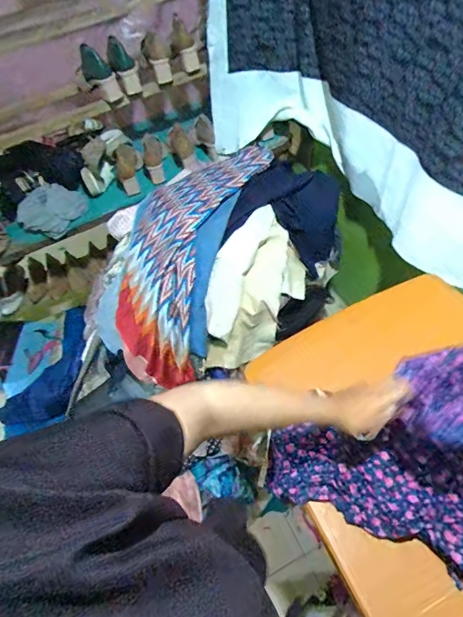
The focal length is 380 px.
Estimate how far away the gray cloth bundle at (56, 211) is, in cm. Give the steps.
Endpoints: (27, 194), (84, 214)
True size ≈ 18.5 cm
Size in the image = √((84 − 27)² + (214 − 194)²) = 60 px
Distance from the camera = focal length × true size ÷ size in the image = 380 × 18.5 ÷ 60 = 117.2 cm
